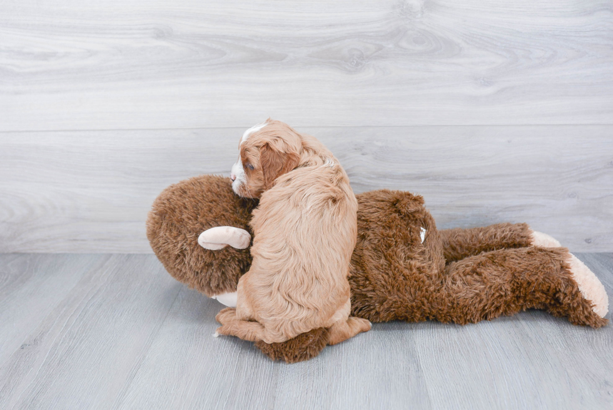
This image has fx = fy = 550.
How much length does the brown stuffed animal have? (in centimetres) -> Around 63.6 cm long.
For my lab report, what is the width of the cavapoo puppy? (in centimetres) -> Approximately 12.6 cm.
At what distance from the camera does the brown stuffed animal appear? (in centimetres) -> The brown stuffed animal sits about 77.2 cm away.
